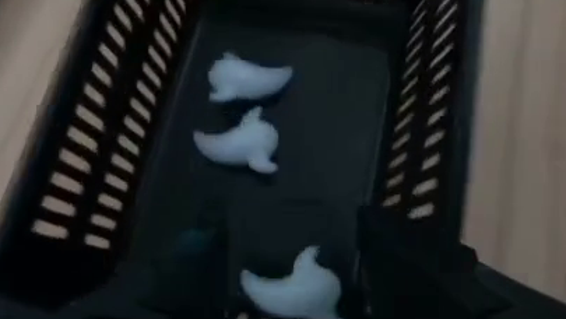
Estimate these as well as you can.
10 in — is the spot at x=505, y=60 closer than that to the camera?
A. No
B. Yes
B
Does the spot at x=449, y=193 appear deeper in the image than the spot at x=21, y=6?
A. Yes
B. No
B
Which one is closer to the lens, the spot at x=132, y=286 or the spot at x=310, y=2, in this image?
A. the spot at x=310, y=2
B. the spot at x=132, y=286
B
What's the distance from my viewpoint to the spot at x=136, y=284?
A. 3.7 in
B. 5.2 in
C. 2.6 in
C
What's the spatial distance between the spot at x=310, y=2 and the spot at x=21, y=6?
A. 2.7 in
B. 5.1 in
B
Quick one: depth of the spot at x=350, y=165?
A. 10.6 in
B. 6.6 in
B
